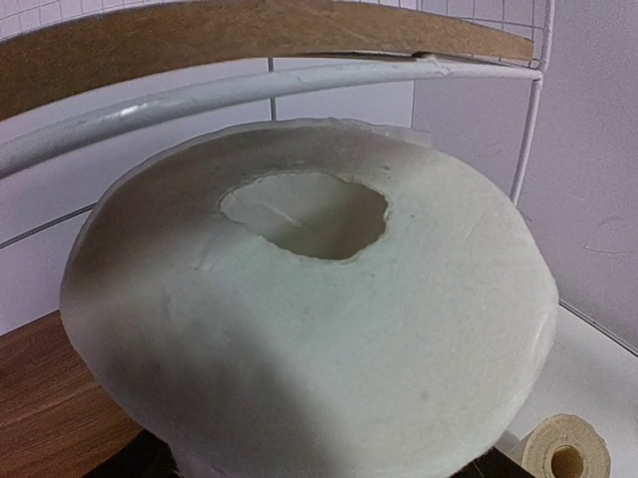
**Question:** I want to know how far the spot at (x=526, y=220) is from the camera. Measure in mm. No need to be exact.
**Answer:** It's about 569mm away.

**Question:** Which object, the spot at (x=543, y=240) or the spot at (x=559, y=438), has more distance to the camera?
**Answer:** The spot at (x=543, y=240) sits farther back.

**Question:** Ranking the spot at (x=31, y=316) and the spot at (x=406, y=172) by distance from the camera, which comes out farther?
**Answer:** The spot at (x=31, y=316) is the farther one.

**Question:** Can you tell how far the spot at (x=85, y=163) is from the camera, in mm? No need to be exact.
**Answer:** The camera is 379mm from the spot at (x=85, y=163).

**Question:** Checking: how far is the spot at (x=88, y=212) from my camera right now, in mm? No need to be exact.
**Answer:** The spot at (x=88, y=212) sits about 408mm away.

**Question:** Using depth, how far is the spot at (x=31, y=316) from the spot at (x=406, y=172), in mm? No need to be exact.
**Answer:** Looks like 564mm.

